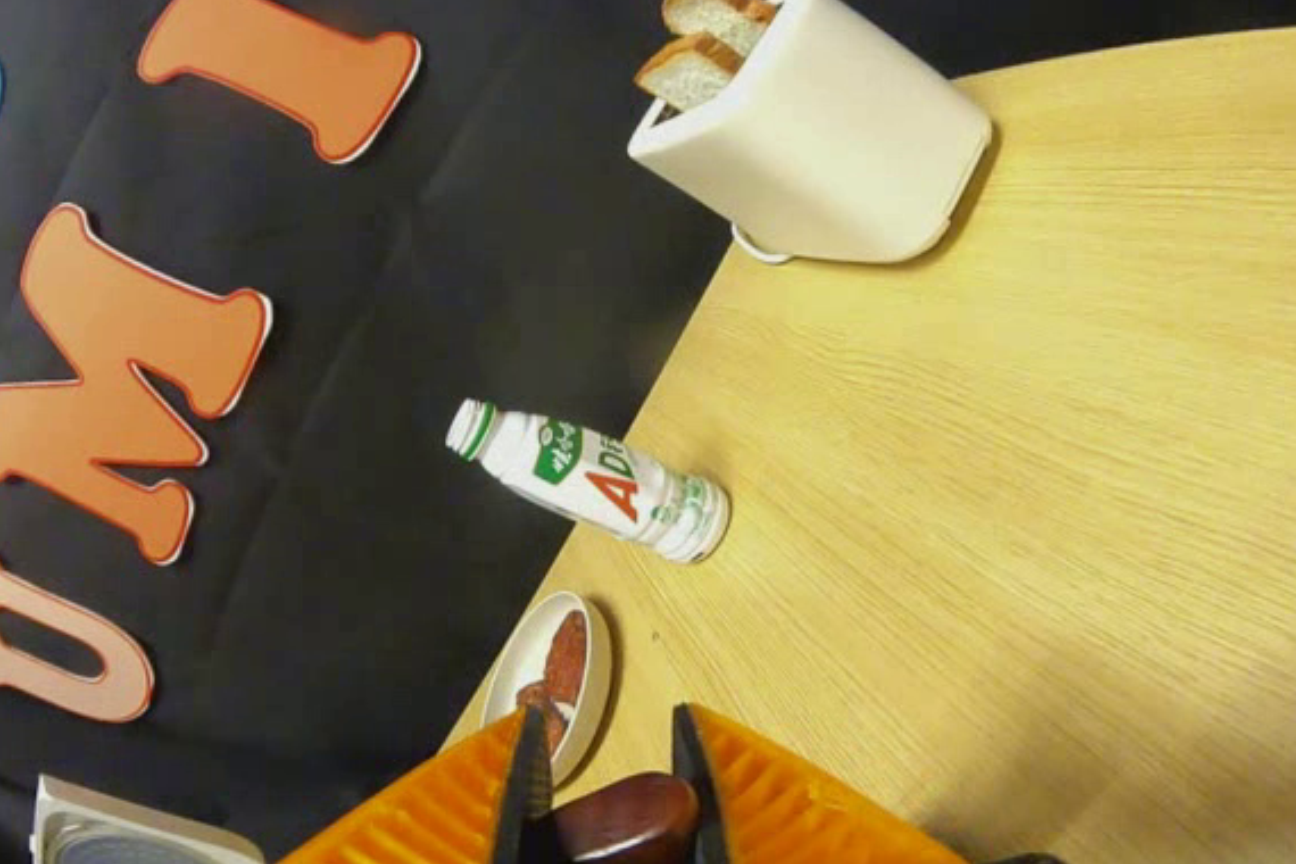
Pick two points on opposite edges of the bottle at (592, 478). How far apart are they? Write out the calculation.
Actual size ≈ 17.0 cm
Edges: (454, 423), (724, 531)
Apparent size = √((724 - 454)² + (531 - 423)²) = 291 px
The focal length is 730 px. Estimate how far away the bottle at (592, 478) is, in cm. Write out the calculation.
Depth = focal length · actual size / apparent size = 730 · 17.0 / 291 = 42.6 cm
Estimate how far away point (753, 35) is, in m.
0.324
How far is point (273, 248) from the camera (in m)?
0.661
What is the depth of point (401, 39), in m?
0.636
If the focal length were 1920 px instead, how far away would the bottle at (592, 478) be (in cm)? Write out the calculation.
Depth = focal length · actual size / apparent size = 1920 · 17.0 / 291 = 112.2 cm
